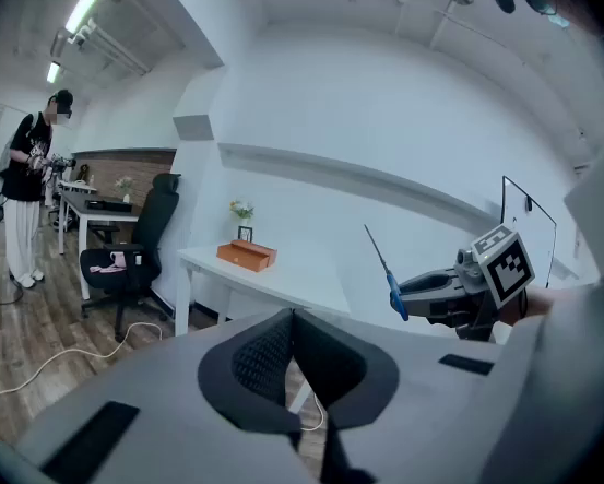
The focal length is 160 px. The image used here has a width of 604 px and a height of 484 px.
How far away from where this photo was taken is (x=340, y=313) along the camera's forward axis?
0.59 metres

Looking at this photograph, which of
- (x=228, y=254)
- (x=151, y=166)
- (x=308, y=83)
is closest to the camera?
(x=228, y=254)

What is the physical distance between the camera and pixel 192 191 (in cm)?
108.7

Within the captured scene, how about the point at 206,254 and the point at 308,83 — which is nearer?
the point at 206,254

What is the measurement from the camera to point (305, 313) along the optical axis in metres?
0.10

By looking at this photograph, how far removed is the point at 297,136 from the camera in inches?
38.54

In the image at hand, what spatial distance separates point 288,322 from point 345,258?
109.0cm

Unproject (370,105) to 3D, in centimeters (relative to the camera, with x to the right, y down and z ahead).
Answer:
(49.6, -93.8, 89.7)

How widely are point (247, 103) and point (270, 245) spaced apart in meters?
1.16

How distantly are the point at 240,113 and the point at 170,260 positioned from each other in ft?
4.44

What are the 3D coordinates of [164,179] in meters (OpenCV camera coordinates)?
(-1.067, -0.477, 0.986)

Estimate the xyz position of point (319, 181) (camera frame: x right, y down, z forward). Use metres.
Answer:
(0.128, -0.428, 1.129)

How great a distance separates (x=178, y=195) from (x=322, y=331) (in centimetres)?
133.1

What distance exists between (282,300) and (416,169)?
109.8 cm

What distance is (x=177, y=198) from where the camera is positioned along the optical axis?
97.5 centimetres

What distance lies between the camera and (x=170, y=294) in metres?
1.20

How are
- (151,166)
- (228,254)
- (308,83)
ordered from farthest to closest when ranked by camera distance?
(151,166)
(308,83)
(228,254)

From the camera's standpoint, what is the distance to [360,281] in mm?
1138

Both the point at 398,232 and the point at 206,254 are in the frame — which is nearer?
the point at 206,254

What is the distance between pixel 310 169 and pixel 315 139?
0.733 feet

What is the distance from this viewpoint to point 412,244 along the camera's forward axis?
42.00 inches

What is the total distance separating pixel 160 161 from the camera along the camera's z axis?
1.32 m

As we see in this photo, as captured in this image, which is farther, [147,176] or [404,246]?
[147,176]
